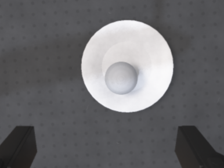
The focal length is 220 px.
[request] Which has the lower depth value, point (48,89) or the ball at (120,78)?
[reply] the ball at (120,78)
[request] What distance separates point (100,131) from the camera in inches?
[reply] 19.1 inches
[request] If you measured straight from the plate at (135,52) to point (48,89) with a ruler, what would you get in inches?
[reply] 8.2 inches
